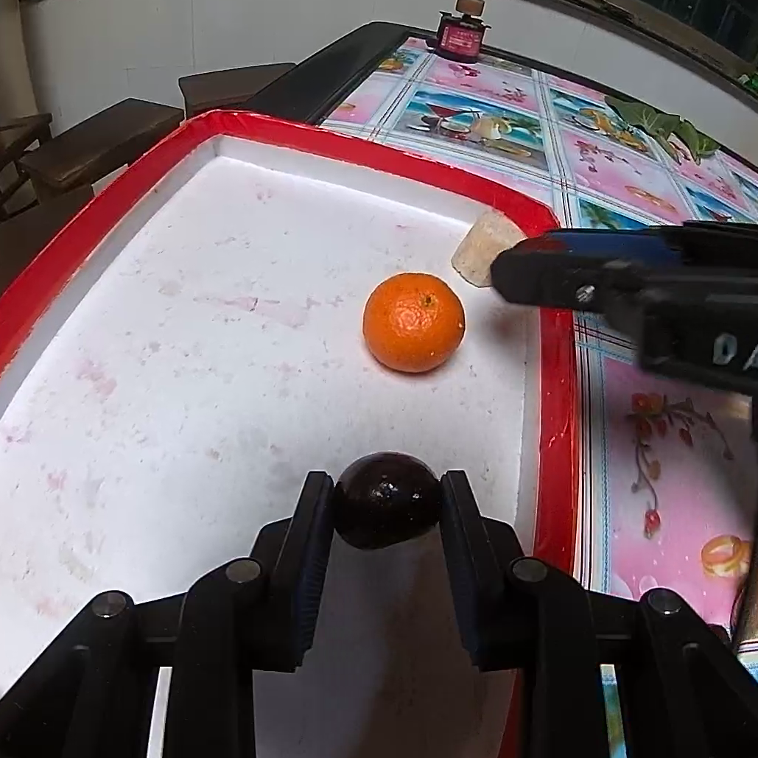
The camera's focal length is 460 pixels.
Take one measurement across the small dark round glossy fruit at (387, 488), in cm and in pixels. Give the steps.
Physical size: about 2.5 cm
Opposite edges: (387, 452), (387, 546)
Apparent size = 546 - 452 = 94 px
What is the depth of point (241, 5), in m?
1.000
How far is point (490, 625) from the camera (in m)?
0.067
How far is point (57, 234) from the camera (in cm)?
14.3
